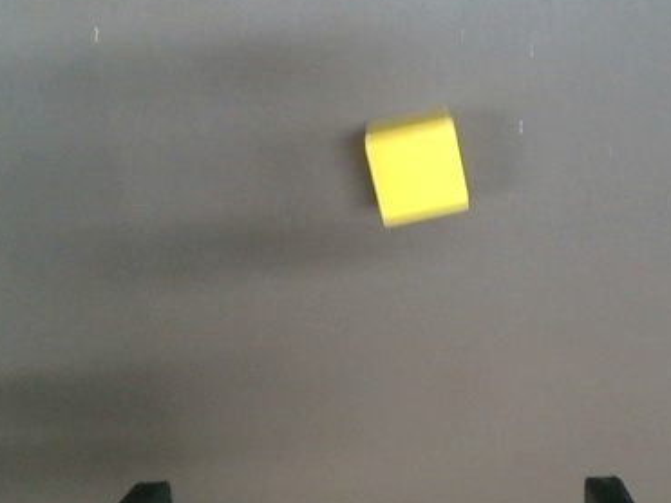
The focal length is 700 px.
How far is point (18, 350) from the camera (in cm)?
45.8
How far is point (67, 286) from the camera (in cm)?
44.6
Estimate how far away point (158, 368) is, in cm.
46.7
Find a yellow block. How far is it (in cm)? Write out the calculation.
Location: (415, 156)
Opposite edges: (405, 116), (426, 217)
Span in the image = sqrt((426 - 405)**2 + (217 - 116)**2) = 103 px
Physical span ~ 6.1 cm
Depth = focal length * physical span / span in the image = 700 * 6.1 / 103 = 41.5 cm
